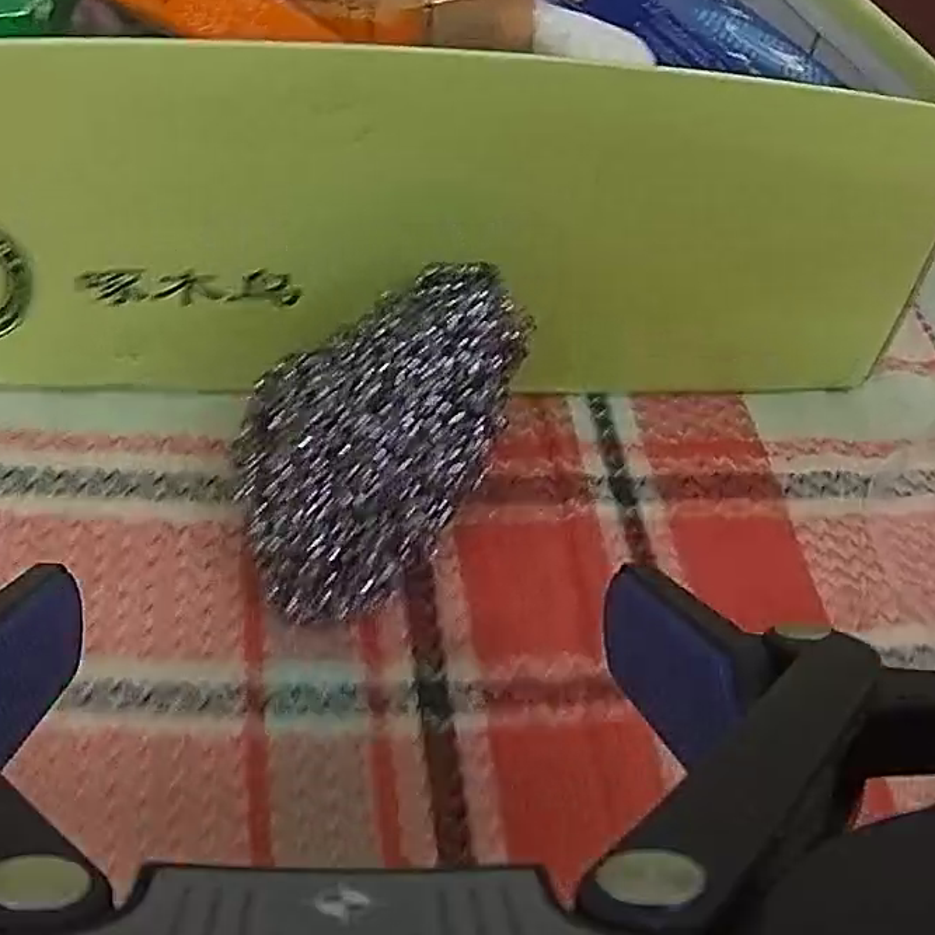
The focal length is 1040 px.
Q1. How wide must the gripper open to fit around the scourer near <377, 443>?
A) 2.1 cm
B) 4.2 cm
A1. B

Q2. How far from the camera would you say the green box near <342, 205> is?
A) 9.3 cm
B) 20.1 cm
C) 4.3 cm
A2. B

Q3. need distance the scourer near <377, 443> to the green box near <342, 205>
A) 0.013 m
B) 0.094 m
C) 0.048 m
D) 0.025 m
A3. C

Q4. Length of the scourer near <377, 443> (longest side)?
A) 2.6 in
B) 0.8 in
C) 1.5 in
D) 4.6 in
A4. A

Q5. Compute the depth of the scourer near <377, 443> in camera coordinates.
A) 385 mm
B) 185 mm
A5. B

